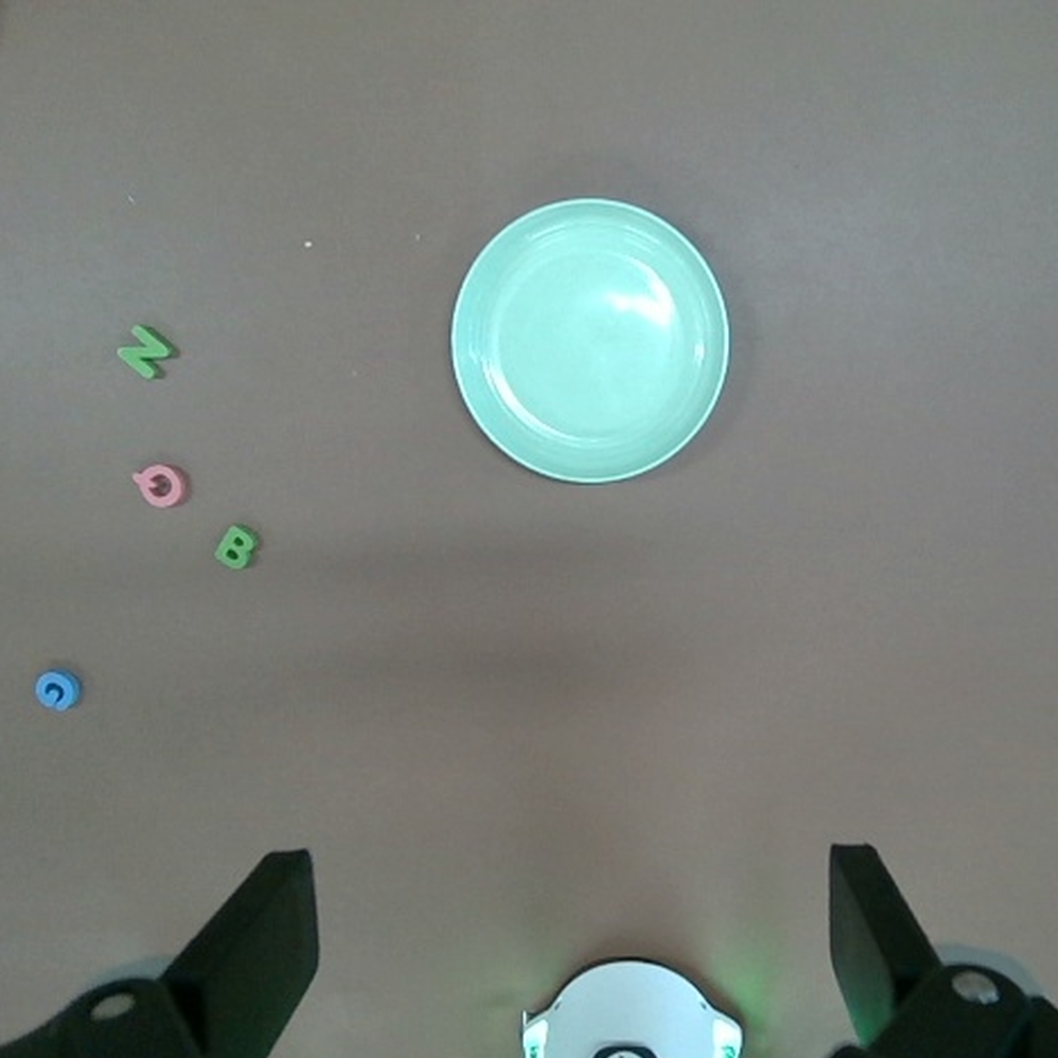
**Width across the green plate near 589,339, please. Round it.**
about 20 cm

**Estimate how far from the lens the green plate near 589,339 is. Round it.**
about 64 cm

